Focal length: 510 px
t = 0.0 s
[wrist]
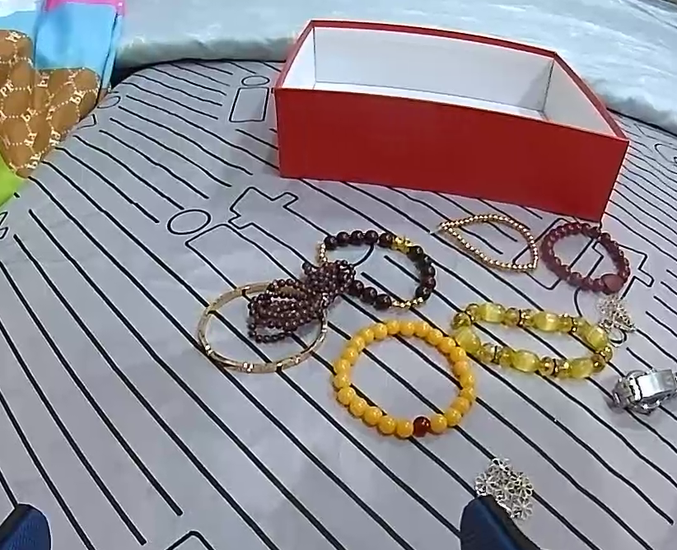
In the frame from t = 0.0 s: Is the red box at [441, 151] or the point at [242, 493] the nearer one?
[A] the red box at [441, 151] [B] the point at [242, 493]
B
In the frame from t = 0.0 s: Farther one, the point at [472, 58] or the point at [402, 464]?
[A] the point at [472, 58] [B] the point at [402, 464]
A
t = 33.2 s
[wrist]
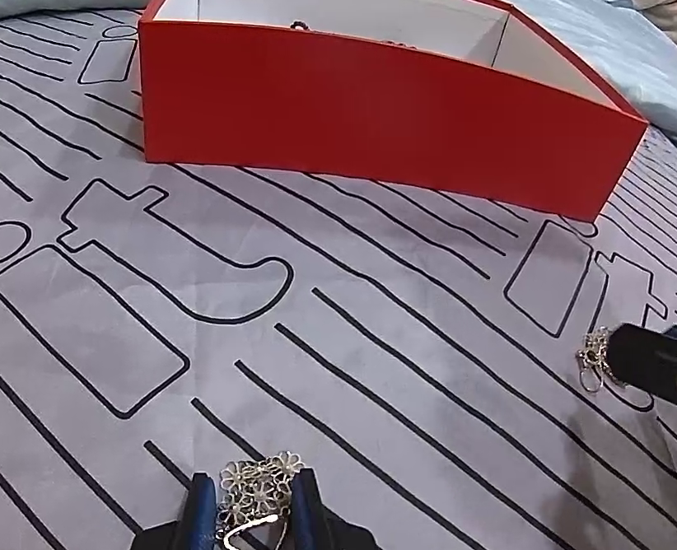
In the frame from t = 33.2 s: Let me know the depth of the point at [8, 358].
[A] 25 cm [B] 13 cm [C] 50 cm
B
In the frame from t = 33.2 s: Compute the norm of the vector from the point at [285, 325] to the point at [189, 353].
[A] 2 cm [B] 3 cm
B
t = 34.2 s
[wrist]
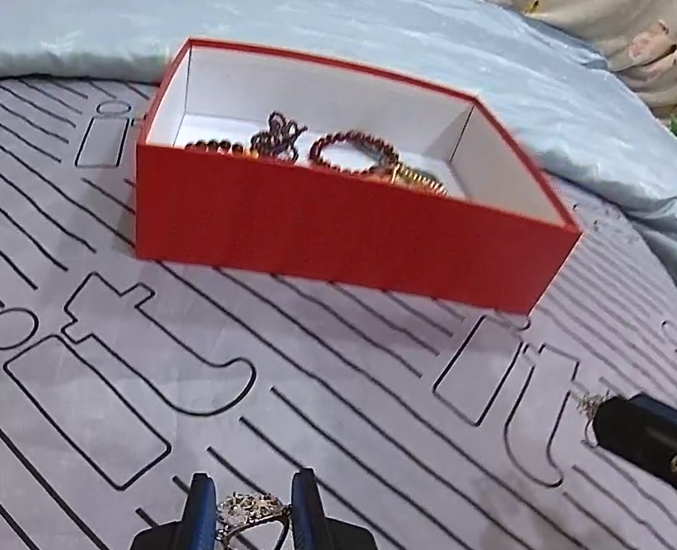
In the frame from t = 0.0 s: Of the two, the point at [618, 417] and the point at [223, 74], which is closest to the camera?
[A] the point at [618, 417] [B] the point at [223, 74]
A
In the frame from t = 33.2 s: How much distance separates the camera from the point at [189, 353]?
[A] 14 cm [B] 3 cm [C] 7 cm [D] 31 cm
A
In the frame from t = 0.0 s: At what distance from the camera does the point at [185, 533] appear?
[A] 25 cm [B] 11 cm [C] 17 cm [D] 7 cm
C
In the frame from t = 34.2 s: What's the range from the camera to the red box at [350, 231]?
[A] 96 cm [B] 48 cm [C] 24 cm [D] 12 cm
C
